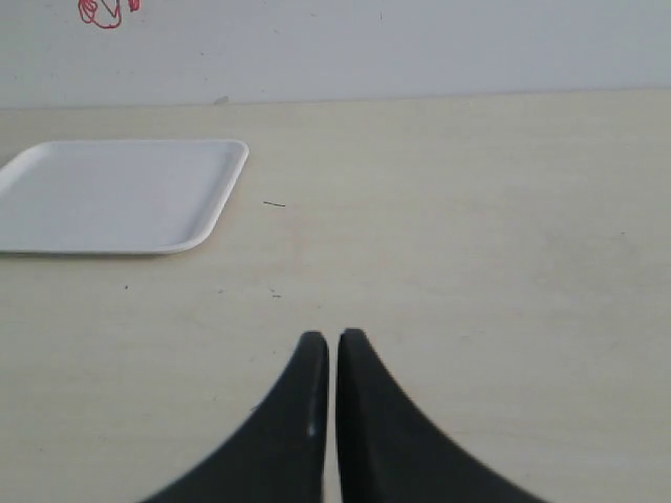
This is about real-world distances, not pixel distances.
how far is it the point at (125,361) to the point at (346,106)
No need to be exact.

About 17 inches, straight-line.

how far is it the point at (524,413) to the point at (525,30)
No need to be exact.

About 18 inches, straight-line.

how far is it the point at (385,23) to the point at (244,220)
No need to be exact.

About 12 inches, straight-line.

